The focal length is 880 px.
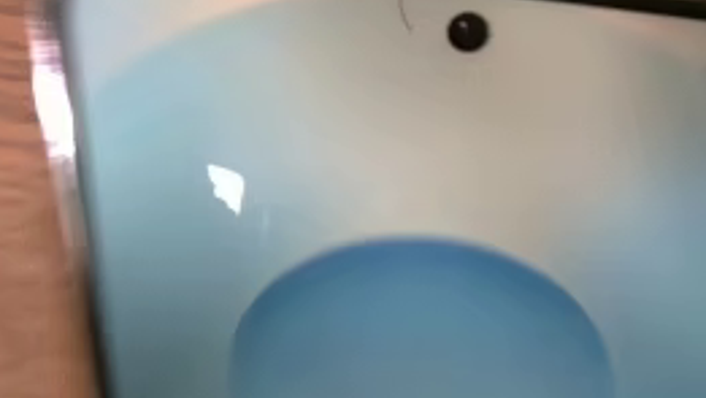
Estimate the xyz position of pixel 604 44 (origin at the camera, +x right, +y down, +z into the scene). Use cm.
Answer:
(2.2, -1.4, 7.6)

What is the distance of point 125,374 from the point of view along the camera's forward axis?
0.104 m

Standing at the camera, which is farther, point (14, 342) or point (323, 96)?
point (14, 342)

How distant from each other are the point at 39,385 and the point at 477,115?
65mm

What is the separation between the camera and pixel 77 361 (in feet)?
0.353

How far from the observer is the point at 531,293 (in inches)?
3.52

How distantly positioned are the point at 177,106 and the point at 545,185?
3.5 cm

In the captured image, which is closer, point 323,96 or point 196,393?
point 323,96

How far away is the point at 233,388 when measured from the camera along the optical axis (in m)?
0.101

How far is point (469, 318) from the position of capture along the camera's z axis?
92mm

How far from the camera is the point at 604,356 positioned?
3.66 inches

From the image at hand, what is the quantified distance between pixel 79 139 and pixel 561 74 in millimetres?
47

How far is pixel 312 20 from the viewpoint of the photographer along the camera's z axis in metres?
0.078

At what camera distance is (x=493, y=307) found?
0.297 feet

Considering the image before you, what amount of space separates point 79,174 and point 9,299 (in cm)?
2.1

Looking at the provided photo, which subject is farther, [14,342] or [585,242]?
[14,342]

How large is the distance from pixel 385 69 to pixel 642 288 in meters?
0.035

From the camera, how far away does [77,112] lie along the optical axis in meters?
0.088

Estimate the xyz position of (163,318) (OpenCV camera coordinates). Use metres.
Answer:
(-0.020, 0.013, 0.098)

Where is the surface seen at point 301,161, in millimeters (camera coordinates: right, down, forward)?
(-5, -4, 85)

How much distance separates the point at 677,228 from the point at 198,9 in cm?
5.0
